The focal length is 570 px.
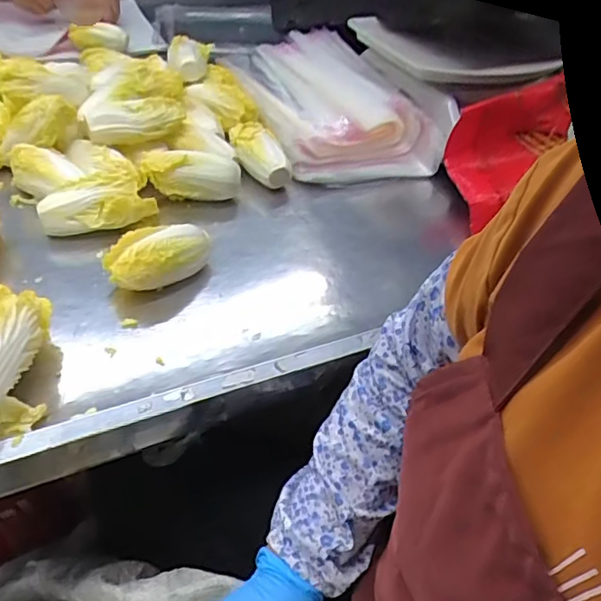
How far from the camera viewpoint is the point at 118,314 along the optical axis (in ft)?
1.827

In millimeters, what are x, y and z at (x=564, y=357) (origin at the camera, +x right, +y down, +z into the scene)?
(107, 23, 233)

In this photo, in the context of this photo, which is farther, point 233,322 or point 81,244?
point 81,244

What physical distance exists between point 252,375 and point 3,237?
0.335 m

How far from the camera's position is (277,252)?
0.651 metres

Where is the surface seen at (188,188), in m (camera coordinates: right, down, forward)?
(-0.134, -0.134, 0.682)

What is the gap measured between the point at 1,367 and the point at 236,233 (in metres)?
0.309

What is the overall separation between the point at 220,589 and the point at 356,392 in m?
0.224

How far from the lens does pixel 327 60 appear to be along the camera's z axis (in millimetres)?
919

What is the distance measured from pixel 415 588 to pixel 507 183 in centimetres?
56.2

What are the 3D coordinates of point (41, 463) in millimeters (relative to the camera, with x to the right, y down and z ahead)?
(-192, 121, 416)

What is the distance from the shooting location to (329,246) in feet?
2.191

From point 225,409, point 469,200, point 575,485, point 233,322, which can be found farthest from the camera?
point 469,200

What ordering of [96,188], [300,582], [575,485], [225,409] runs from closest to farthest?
[575,485] < [300,582] < [225,409] < [96,188]

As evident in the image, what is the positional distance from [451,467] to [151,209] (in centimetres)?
49.4

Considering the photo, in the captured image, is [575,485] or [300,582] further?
[300,582]

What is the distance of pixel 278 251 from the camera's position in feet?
2.136

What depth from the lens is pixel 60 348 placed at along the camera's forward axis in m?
0.519

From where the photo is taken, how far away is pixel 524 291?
9.68 inches

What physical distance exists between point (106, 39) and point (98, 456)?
2.299 ft

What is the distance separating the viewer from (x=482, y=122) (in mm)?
731

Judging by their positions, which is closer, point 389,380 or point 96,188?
point 389,380

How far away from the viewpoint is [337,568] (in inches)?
16.57
